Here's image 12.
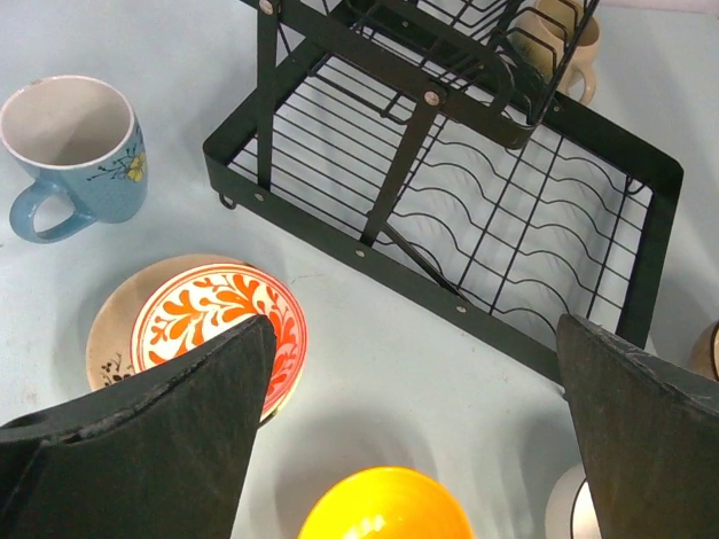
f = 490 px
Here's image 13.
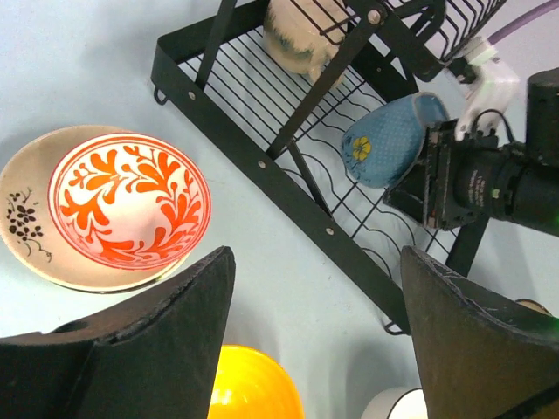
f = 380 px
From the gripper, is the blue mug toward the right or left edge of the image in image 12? Left.
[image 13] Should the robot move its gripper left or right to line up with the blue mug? Right.
